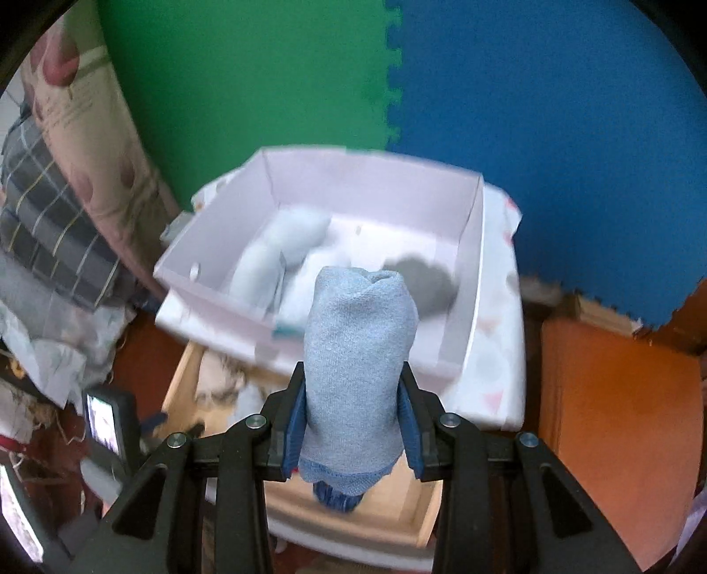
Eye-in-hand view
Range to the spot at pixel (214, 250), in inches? 12.5
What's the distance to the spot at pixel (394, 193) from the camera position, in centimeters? 34.2
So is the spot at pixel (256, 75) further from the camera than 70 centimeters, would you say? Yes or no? No.
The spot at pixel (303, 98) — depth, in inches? 16.5
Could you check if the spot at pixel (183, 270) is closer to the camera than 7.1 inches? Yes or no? No.
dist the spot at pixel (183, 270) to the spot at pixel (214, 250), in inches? 2.3
